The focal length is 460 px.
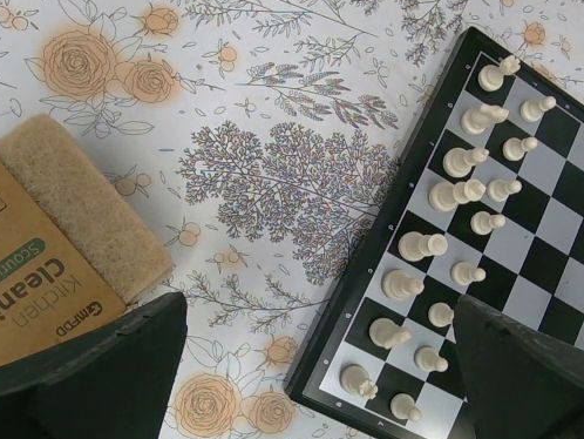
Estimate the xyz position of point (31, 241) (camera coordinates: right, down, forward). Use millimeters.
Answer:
(-122, 10, 222)

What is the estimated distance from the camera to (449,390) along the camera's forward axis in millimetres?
290

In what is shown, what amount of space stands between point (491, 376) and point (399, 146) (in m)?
0.231

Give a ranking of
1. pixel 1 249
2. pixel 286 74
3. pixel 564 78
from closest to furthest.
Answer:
1. pixel 1 249
2. pixel 286 74
3. pixel 564 78

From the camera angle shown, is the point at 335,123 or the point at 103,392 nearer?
the point at 103,392

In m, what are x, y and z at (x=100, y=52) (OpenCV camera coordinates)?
(-0.115, -0.100, 0.287)

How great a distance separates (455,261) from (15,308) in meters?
0.251

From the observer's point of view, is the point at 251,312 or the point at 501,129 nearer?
the point at 251,312

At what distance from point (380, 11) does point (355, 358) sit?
0.238 m

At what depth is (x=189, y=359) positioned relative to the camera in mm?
279

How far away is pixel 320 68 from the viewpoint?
31.2cm

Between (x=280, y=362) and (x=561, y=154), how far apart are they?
0.815 feet

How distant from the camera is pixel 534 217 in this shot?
313mm

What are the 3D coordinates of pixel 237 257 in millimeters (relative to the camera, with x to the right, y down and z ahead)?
(-34, 24, 290)

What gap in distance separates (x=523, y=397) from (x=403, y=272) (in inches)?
7.79

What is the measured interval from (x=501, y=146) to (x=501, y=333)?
9.74 inches

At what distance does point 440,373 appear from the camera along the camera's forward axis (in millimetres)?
289

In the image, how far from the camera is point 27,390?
0.255ft

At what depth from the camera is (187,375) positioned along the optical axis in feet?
0.911

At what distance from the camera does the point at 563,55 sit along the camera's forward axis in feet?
1.147

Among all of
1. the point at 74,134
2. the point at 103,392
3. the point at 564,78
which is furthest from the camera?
the point at 564,78

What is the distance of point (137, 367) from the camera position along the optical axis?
0.383 feet

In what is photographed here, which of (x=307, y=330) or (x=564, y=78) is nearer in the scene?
(x=307, y=330)
